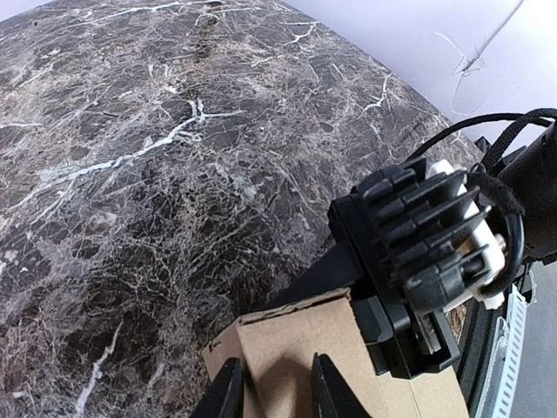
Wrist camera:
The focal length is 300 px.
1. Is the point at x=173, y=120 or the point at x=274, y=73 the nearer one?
point at x=173, y=120
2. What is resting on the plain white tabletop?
The tabletop is dark and veined, not plain white; a cardboard box is there.
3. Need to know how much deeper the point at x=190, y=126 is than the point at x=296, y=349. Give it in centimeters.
15.7
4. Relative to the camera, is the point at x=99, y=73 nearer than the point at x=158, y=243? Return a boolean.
False
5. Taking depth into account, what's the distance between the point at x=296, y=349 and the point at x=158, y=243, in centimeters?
13.1
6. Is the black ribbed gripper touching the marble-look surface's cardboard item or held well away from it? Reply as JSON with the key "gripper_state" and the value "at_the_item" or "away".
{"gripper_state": "at_the_item"}
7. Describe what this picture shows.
A black robotic gripper with cables is at a brown cardboard box on a dark, veined marble-look surface, with the tips of two dark fingers at the bottom edge.
